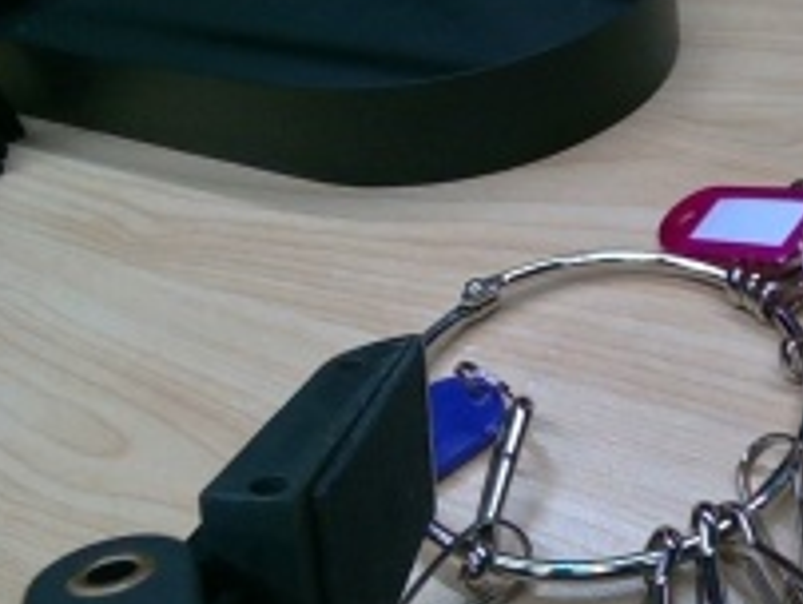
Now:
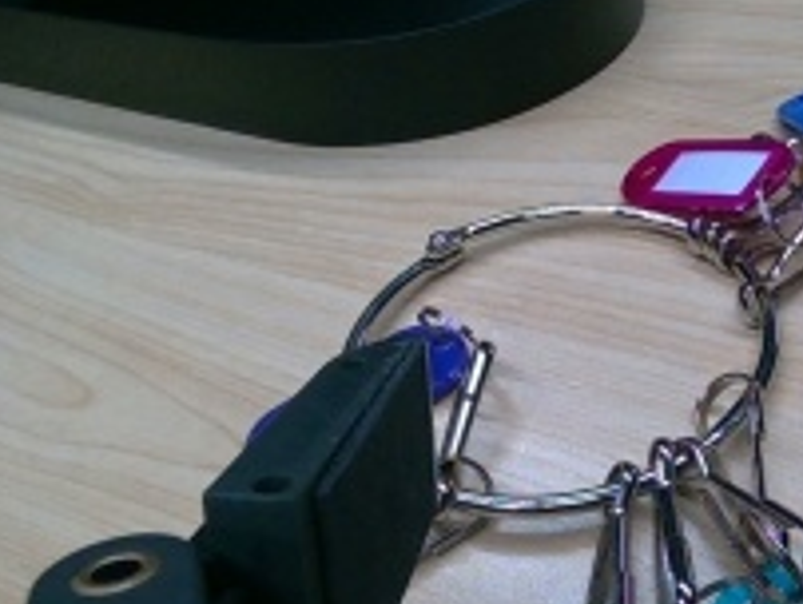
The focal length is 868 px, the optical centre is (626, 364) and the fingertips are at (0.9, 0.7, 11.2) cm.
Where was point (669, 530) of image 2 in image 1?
[715, 602]
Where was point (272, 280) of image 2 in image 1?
[306, 325]
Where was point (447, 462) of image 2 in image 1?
[485, 526]
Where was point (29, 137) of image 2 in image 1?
[66, 174]
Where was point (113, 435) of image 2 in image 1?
[147, 486]
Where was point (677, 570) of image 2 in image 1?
out of view
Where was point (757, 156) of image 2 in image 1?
[798, 205]
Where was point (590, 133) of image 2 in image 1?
[626, 175]
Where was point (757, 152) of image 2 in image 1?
[798, 201]
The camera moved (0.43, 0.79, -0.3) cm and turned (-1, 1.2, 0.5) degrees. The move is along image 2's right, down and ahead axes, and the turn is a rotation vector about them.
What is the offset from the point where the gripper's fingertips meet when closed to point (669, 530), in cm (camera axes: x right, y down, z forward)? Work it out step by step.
Same point in image 1: (715, 602)
Lens distortion: small
With the camera's turn undone = (715, 602) rotated by (1, -1.2, -0.5) degrees = (698, 585)
Shift in y = 585 - 530 = 55 px
Pixels from centre = 585 - 364 = 221 px
Depth = (focal length × move down - pixels from centre × move ahead) / shift = (868 × 0.79 - 221 × (-0.3)) / 55 = (685.72 - (-66.3)) / 55 = 752.02 / 55 = 13.7 cm
Right of the camera = (x - centre x) × depth / focal length = (669 - 626) × 13.7 / 868 = 0.7 cm
Down from the camera = (y - centre y) × depth / focal length = (530 - 364) × 13.7 / 868 = 2.6 cm
From the fingertips = (right, down, depth) - fingertips = (0.7, 2.6, 13.7) - (0.9, 0.7, 11.2) = (-0.2, 1.9, 2.5) cm
If I closed now, would that point be between the fingertips? no
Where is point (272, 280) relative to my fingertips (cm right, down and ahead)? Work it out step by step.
Same point in image 1: (306, 325)
Lens distortion: small
With the camera's turn undone = (306, 325) rotated by (1, -1.2, -0.5) degrees = (284, 312)
Shift in y = 312 - 280 = 32 px
Pixels from centre = 312 - 364 = -52 px
Depth = (focal length × move down - pixels from centre × move ahead) / shift = (868 × 0.79 - (-52) × (-0.3)) / 32 = (685.72 - 15.6) / 32 = 670.12 / 32 = 20.9 cm
Right of the camera = (x - centre x) × depth / focal length = (272 - 626) × 20.9 / 868 = -8.5 cm
Down from the camera = (y - centre y) × depth / focal length = (280 - 364) × 20.9 / 868 = -2.0 cm
From the fingertips = (right, down, depth) - fingertips = (-8.5, -2.0, 20.9) - (0.9, 0.7, 11.2) = (-9.4, -2.7, 9.7) cm
If I closed now, would that point be between the fingertips? no
